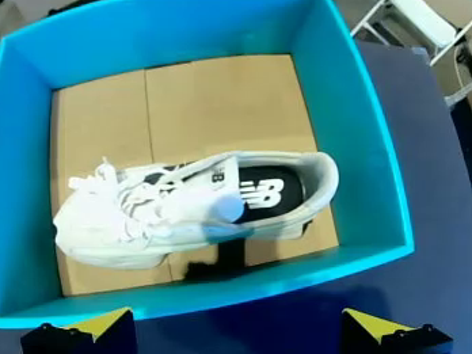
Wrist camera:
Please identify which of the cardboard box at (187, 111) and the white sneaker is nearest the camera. white sneaker
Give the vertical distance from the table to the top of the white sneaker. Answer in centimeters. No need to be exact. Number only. 12
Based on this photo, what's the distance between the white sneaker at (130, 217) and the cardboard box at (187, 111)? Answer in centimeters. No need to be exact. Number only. 17
